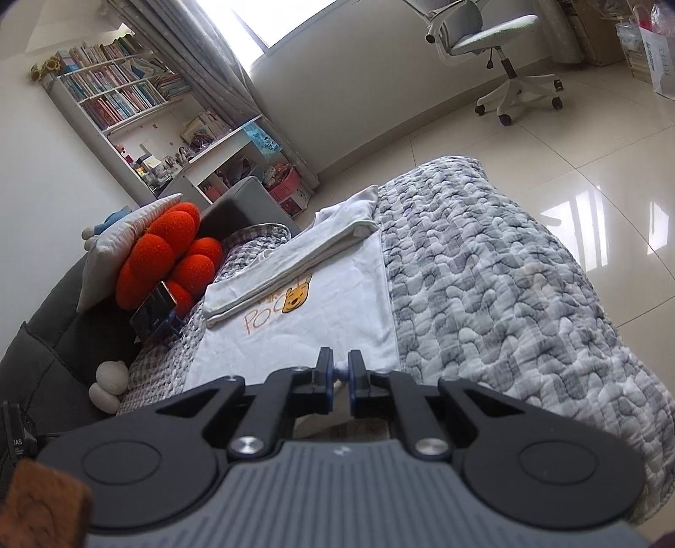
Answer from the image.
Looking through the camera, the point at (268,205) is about 0.986 m away.
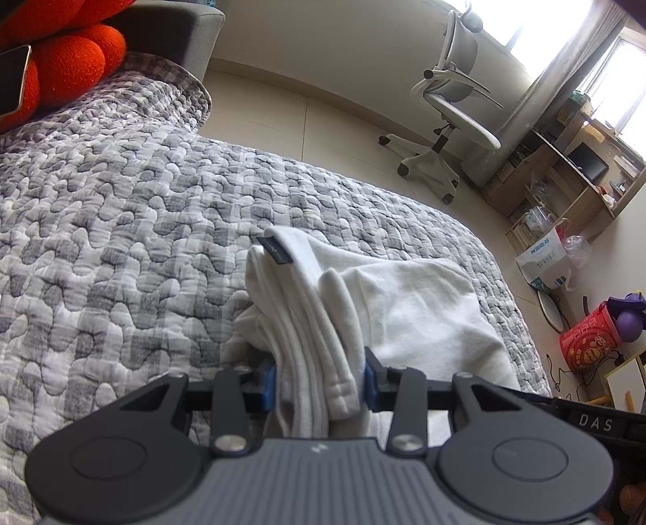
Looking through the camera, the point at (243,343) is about 0.173 m away.
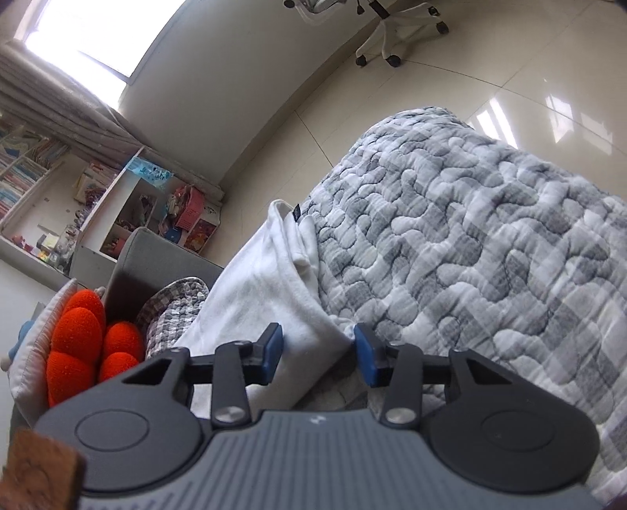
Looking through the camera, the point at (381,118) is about 1.017 m away.
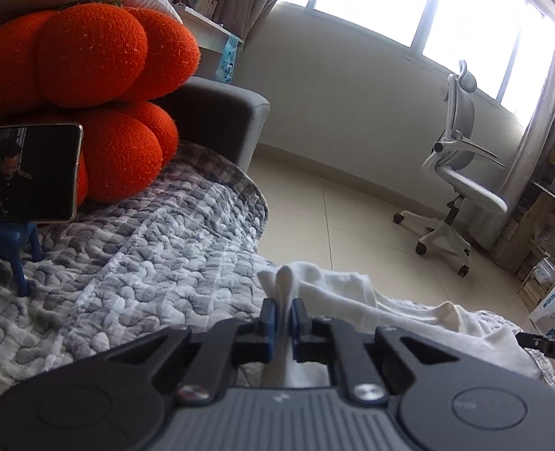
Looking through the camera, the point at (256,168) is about 1.789 m away.
